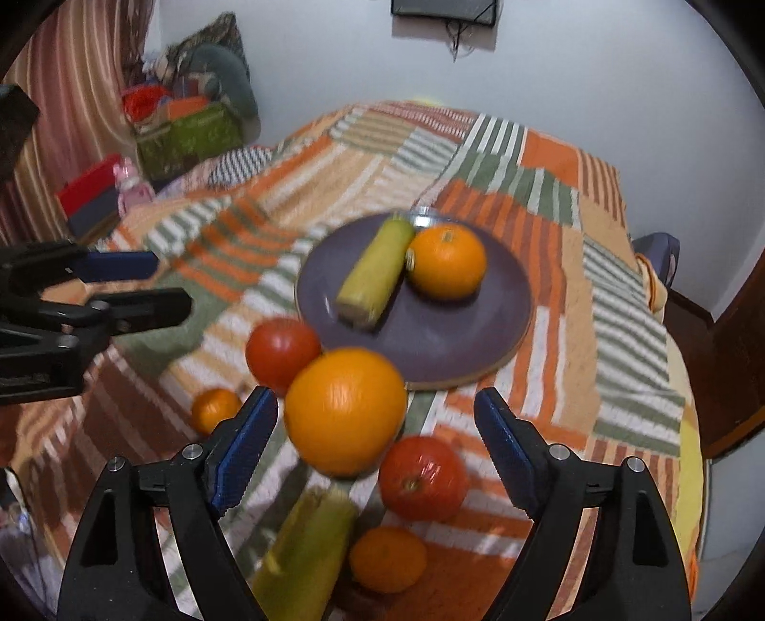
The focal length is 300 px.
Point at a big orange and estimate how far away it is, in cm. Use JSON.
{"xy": [346, 404], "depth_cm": 12.4}
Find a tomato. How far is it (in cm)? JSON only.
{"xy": [423, 477], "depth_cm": 11.8}
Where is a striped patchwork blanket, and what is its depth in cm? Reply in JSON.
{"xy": [596, 374], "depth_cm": 18.7}
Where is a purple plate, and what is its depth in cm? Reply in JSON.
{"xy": [439, 346], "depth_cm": 20.8}
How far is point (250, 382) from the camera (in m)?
0.187
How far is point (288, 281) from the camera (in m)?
0.249
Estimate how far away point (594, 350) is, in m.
0.202
